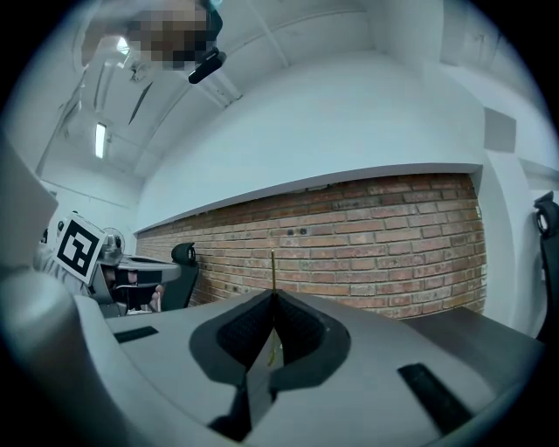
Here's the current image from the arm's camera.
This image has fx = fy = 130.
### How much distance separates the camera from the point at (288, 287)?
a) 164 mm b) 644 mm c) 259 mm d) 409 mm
b

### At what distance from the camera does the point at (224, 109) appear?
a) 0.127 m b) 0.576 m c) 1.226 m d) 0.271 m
c

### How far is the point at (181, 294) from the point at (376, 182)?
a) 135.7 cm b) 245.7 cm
a

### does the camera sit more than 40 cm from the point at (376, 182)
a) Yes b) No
a

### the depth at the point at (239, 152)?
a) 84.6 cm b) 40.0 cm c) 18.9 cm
a

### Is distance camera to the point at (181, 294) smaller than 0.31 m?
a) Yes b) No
b

